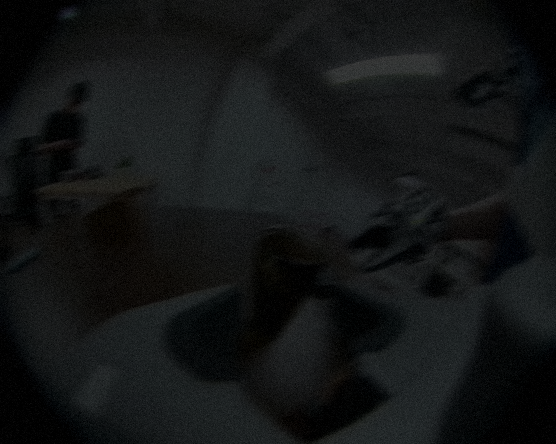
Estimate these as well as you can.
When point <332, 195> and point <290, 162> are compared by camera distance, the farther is point <332, 195>.
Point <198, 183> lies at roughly 153 cm from the camera.
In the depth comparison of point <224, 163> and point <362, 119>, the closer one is point <224, 163>.
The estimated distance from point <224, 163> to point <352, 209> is 364 cm.
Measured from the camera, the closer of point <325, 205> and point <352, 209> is point <325, 205>.
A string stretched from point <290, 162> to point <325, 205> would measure 138 cm.
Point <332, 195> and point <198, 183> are 275 cm apart.
